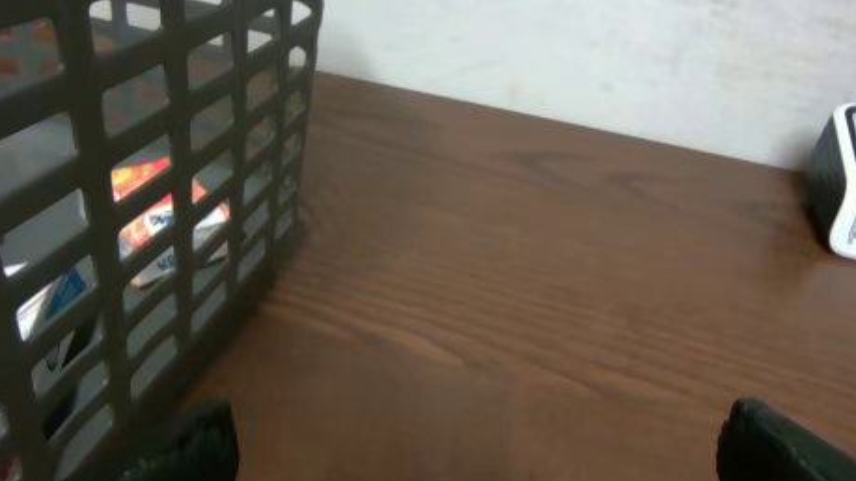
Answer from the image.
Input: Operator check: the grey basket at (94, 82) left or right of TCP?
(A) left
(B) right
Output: A
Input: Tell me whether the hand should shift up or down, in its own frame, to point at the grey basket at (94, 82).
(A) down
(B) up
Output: B
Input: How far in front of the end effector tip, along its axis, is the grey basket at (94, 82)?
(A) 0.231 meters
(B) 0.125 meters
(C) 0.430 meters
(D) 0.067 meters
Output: D
